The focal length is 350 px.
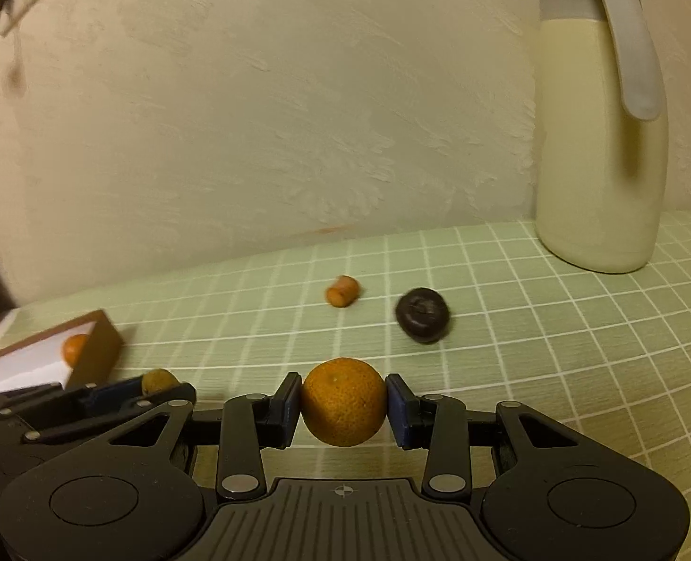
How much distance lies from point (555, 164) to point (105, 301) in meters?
0.548

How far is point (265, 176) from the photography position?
1.255ft

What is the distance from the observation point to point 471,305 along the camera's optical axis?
10.39 inches

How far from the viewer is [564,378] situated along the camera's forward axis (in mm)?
187

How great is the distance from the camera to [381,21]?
27.9cm

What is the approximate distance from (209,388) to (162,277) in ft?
0.782

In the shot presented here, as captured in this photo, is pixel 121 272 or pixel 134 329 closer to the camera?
pixel 134 329

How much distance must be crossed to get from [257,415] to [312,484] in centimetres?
3.9

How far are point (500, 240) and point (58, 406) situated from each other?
0.388 m

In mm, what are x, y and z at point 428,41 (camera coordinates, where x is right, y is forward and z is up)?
(82, 285, 238)

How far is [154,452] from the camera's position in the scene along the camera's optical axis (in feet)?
0.196

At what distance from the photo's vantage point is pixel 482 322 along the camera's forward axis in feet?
0.807

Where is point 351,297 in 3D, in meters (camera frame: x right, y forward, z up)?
(0.005, 0.295, -0.014)

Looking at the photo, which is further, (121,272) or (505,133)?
(121,272)

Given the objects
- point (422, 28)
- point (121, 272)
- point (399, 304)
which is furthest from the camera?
point (121, 272)

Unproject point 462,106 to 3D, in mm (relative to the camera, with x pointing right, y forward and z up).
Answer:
(120, 319, 180)

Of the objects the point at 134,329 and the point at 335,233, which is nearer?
the point at 134,329

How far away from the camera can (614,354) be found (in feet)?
0.613

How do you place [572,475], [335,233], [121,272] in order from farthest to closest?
1. [121,272]
2. [335,233]
3. [572,475]

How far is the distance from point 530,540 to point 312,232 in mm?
398

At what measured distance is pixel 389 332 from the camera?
25.9 cm

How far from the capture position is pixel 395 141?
350 mm

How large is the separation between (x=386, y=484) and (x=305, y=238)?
1.245 feet
